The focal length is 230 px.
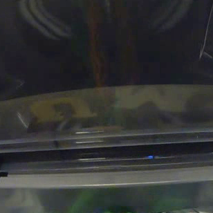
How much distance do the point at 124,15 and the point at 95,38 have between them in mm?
22

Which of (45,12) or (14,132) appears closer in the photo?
(45,12)

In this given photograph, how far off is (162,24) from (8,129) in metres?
0.135

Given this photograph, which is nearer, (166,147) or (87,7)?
(87,7)

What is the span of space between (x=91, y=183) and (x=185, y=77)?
0.346 feet

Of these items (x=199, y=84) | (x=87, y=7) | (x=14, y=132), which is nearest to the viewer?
(x=87, y=7)

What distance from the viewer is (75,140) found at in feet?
0.553

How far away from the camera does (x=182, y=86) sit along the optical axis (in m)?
0.138

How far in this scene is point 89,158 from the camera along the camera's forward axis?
0.583 feet

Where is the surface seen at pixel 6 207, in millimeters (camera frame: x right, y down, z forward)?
(-99, 104, 179)

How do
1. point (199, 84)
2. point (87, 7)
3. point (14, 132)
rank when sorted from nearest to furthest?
point (87, 7), point (199, 84), point (14, 132)

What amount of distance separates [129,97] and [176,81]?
0.106ft

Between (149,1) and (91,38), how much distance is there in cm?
3.9

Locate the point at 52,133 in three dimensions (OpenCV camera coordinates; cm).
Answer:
(-4.1, 2.2, 16.6)

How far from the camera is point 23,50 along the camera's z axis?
0.127m

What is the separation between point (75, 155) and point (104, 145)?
28mm

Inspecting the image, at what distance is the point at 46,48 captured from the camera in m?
0.127

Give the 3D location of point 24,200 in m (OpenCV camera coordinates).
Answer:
(-0.073, 0.089, 0.171)

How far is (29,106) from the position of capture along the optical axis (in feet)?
0.499

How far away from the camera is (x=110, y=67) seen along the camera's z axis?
13.4 centimetres

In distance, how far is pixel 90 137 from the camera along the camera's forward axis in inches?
6.56

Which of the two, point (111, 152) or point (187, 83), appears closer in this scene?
point (187, 83)

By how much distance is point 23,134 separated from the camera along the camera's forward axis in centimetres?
16.7
